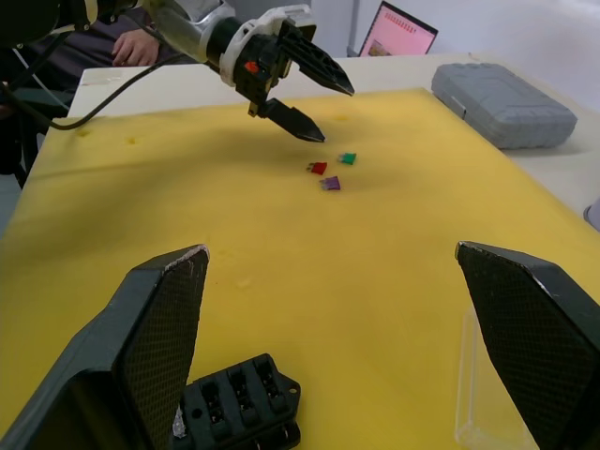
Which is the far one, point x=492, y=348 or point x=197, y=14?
point x=197, y=14
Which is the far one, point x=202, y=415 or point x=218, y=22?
point x=218, y=22
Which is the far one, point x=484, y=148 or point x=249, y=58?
point x=484, y=148
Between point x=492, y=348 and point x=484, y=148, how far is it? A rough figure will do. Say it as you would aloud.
forty-two centimetres
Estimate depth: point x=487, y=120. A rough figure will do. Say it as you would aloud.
fifty-one centimetres
